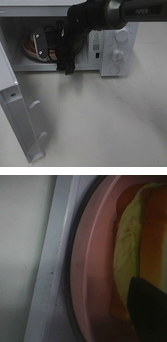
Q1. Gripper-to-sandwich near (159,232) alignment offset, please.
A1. right: 78 mm, up: 21 mm

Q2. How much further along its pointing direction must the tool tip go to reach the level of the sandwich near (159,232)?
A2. about 49 mm

